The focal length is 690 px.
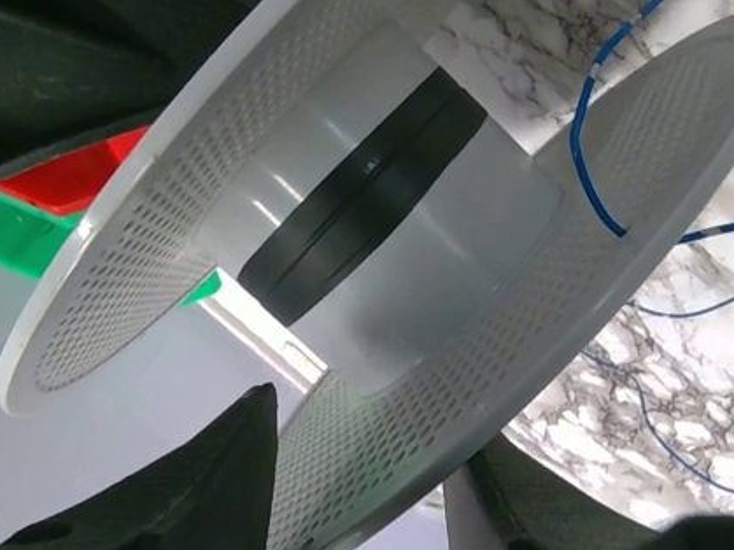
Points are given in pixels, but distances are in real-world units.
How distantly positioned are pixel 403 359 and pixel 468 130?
50 millimetres

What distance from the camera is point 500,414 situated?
0.326 feet

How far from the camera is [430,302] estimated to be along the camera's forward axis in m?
0.141

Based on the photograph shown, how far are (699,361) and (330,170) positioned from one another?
0.291 metres

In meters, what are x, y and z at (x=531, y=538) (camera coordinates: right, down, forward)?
(0.017, 0.027, 0.067)

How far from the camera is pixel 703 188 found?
10.1cm

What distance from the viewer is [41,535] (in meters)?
0.070

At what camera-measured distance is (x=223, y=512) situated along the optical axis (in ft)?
0.299

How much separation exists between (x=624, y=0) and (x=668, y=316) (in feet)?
0.556

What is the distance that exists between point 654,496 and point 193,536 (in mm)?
508

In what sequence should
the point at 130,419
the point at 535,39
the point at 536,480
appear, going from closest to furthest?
the point at 536,480, the point at 535,39, the point at 130,419

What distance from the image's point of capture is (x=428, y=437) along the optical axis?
0.364ft

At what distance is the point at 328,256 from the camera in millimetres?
140

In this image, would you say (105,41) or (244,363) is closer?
(105,41)

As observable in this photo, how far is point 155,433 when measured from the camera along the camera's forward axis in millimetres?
589

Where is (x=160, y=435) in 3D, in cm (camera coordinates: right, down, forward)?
(-17.8, 13.9, 59.1)

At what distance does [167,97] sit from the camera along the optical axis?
153mm

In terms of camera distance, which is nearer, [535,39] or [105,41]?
[105,41]

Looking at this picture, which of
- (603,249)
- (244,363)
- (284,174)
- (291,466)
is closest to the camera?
(603,249)

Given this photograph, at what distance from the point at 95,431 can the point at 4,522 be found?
91 mm

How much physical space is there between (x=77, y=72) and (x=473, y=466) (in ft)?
0.372

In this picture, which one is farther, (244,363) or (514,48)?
(244,363)

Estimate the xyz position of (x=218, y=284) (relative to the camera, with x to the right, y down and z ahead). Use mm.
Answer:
(-108, 7, 503)
